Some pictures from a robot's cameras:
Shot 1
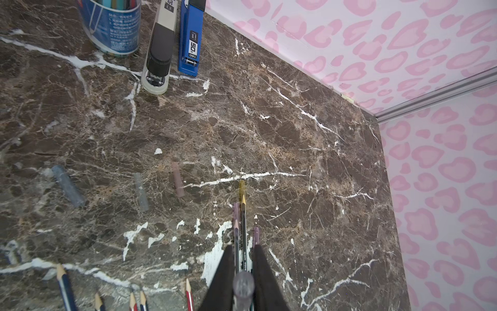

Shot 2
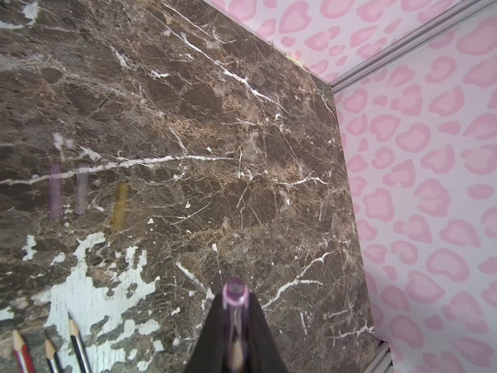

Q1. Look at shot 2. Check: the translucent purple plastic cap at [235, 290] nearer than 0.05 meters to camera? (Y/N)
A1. N

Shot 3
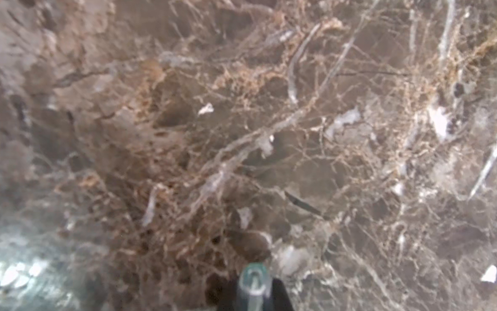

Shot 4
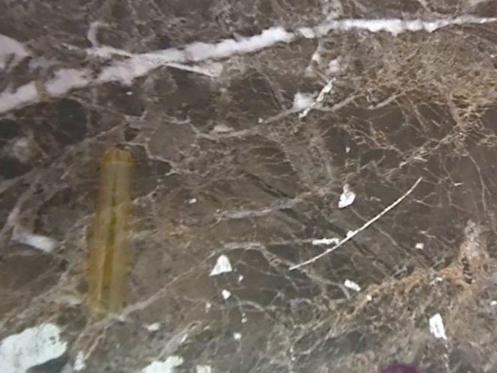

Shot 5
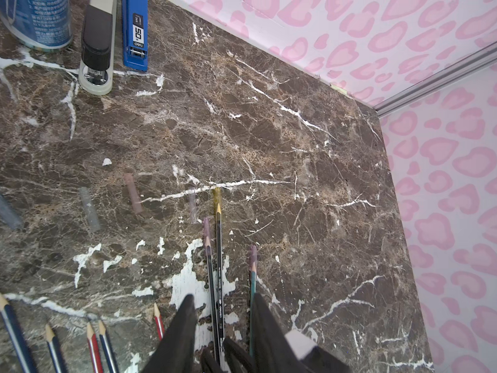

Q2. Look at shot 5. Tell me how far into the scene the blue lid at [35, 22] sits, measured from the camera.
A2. The camera is 0.187 meters from the blue lid at [35, 22].

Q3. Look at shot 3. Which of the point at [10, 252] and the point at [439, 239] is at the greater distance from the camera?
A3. The farther one is the point at [439, 239].

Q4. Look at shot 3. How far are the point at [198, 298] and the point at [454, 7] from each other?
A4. About 0.138 meters.

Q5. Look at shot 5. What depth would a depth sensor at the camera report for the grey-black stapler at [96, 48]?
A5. Around 0.200 meters.

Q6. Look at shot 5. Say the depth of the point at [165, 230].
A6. Close to 0.259 meters.

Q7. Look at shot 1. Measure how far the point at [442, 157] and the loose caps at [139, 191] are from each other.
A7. Around 0.841 meters.

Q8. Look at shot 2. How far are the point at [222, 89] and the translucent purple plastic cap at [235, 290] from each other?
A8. Best guess: 0.346 meters.

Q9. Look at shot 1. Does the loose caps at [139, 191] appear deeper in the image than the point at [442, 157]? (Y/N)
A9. N

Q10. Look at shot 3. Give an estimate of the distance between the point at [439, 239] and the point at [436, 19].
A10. Somewhere around 0.087 meters.

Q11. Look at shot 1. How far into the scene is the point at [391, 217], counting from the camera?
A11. About 0.562 meters.

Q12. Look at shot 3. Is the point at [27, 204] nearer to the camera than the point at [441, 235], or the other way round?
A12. The point at [27, 204], it seems.

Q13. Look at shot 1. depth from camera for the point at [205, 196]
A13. 0.272 meters or so.

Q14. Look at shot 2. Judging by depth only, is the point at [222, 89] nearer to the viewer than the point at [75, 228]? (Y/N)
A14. N

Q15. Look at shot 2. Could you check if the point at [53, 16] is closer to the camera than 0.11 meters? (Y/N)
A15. N

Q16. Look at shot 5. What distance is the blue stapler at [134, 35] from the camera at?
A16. The depth is 0.254 meters.

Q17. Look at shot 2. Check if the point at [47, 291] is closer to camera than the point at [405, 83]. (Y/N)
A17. Y

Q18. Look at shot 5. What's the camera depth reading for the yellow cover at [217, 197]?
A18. That's 0.312 meters.

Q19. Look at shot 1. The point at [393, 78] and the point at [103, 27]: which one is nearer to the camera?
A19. The point at [103, 27] is closest.

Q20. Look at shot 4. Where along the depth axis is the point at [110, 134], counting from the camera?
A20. Depth: 0.180 meters.

